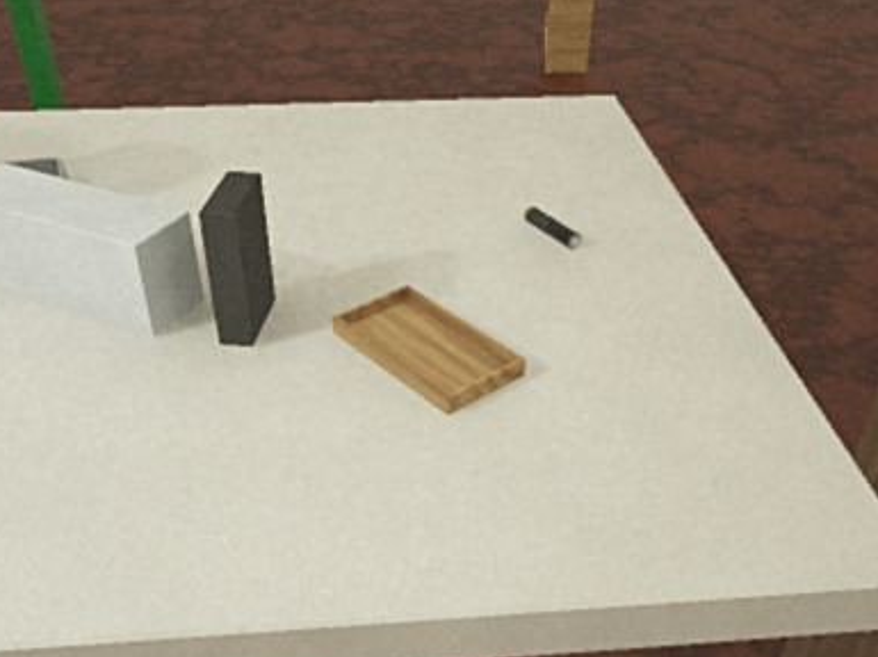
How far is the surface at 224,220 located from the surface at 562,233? about 216 mm
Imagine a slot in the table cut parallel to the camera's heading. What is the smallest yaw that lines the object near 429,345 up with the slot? about 41 degrees
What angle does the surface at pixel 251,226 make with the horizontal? about 90 degrees
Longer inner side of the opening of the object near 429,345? about 88 mm
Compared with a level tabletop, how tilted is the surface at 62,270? about 90 degrees
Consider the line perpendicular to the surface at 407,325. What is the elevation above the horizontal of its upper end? about 90 degrees
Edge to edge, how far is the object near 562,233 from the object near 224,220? about 171 mm
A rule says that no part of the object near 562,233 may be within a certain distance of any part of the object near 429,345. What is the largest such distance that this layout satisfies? about 109 mm
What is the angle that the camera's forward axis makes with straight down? about 57 degrees
